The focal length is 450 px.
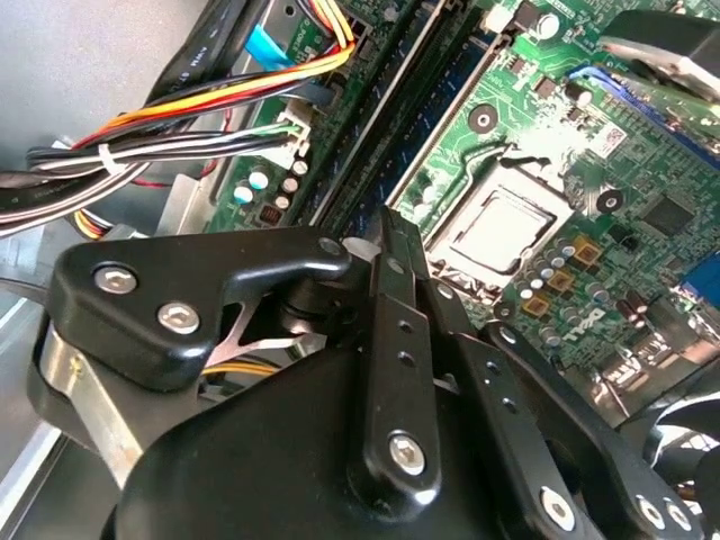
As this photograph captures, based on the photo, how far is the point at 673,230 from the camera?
0.21m

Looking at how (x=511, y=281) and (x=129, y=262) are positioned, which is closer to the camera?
(x=129, y=262)

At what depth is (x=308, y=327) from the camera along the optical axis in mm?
115

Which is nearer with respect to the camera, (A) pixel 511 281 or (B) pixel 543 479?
(B) pixel 543 479

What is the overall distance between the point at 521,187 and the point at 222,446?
0.559 ft

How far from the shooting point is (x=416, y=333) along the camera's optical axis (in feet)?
0.32

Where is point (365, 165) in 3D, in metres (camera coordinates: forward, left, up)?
(0.179, -0.003, 0.040)

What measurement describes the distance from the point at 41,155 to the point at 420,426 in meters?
0.13

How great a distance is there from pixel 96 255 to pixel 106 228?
12.3cm

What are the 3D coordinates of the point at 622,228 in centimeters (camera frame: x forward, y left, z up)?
(21.0, -12.5, 1.8)

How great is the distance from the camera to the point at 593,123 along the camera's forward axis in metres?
0.18

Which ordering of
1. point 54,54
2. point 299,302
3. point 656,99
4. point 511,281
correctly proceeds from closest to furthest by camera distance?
point 299,302, point 656,99, point 54,54, point 511,281

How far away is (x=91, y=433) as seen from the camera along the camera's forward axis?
0.240ft

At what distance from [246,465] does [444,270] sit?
16.8cm

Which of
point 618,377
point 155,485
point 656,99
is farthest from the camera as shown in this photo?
point 618,377

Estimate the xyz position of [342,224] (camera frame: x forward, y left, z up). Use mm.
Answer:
(192, 7, 18)

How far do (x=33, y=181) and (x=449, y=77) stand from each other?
0.449 ft

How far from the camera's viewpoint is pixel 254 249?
4.09 inches

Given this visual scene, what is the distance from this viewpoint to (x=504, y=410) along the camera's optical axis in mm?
85

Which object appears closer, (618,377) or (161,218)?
(161,218)

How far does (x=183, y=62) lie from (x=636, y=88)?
5.58 inches

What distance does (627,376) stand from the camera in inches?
10.19

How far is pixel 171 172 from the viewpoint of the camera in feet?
0.67
